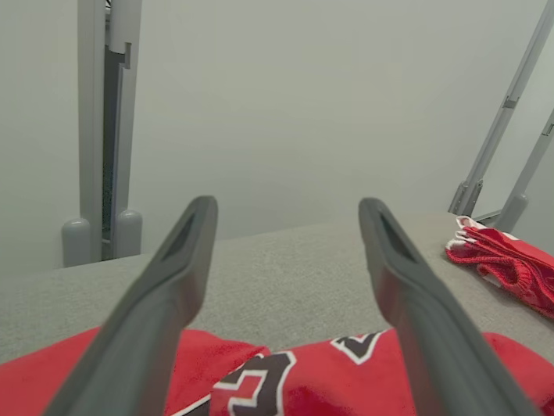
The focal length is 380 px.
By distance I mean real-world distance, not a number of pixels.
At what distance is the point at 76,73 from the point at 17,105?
0.079 meters

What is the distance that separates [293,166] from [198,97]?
0.248 meters

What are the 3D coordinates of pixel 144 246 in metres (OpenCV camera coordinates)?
(-0.229, 0.067, 0.690)

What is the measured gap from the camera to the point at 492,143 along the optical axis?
1.046 metres

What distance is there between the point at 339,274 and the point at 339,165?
478 mm

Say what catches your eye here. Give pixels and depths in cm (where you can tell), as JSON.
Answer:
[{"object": "garment", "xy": [285, 397]}, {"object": "cloth", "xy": [545, 280], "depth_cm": 38.6}]

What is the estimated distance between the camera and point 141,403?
2.51 inches

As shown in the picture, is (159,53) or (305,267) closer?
(305,267)

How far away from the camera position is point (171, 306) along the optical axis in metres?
0.077

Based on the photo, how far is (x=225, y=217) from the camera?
0.744m

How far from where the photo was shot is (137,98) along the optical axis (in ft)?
1.830

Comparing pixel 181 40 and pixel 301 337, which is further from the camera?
pixel 181 40

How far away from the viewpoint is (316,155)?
0.787 metres

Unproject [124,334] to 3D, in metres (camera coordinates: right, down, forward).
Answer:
(-0.026, 0.022, 0.069)

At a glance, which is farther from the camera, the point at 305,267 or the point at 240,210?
the point at 240,210

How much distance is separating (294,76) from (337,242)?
0.348m

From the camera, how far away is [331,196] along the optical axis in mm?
871

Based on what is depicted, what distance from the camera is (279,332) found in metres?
0.302
